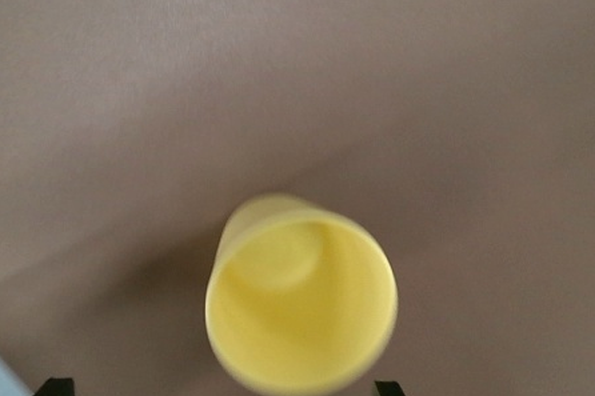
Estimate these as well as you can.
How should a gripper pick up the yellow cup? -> Gently, by its sides or rim
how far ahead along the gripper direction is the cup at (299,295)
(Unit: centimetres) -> 10.9 centimeters.
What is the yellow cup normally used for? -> Holding drinks
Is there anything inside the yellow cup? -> No, the yellow cup is empty.
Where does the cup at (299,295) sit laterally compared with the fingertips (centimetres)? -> 3.2 centimeters to the right.
